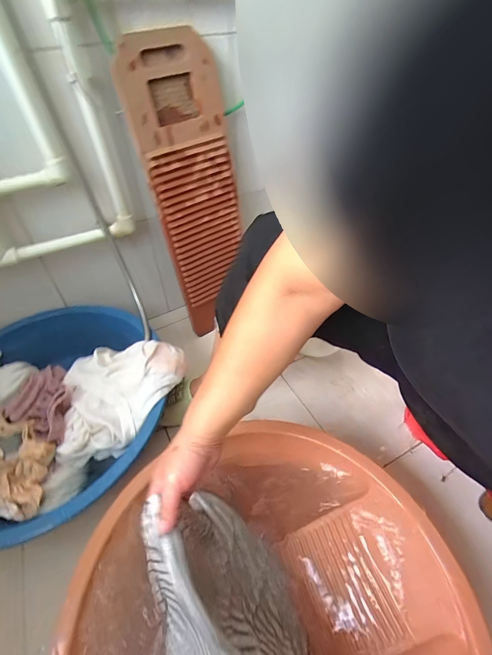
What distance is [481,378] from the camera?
0.228m

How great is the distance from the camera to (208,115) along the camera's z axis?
2.149 ft

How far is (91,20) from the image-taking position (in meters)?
0.493

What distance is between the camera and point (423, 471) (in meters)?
0.663

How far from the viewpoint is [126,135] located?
25.41 inches

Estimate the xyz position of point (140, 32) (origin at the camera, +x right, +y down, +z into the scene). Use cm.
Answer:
(-17.8, -49.5, 52.1)

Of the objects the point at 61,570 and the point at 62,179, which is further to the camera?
the point at 61,570

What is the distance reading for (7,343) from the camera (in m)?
0.745

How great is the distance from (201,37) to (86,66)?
0.708 feet

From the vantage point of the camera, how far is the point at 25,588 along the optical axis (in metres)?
0.734

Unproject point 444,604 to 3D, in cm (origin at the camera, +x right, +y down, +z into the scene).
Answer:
(23.6, 33.1, 40.5)

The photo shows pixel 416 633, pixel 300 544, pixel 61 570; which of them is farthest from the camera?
pixel 61 570

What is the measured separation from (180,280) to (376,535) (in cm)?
62.0

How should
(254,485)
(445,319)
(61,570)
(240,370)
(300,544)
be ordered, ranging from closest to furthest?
(445,319) → (240,370) → (300,544) → (254,485) → (61,570)

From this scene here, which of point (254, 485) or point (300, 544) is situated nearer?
point (300, 544)

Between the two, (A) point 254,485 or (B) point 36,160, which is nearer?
(A) point 254,485

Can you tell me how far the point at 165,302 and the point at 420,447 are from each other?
2.428ft

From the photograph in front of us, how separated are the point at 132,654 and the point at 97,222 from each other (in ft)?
2.436

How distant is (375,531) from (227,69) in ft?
2.824

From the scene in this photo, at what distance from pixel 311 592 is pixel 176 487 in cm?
27.6

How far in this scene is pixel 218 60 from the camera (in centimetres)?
61.6

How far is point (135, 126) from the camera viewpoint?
0.569 m

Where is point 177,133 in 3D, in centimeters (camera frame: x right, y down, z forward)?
(-13.6, -38.5, 62.5)
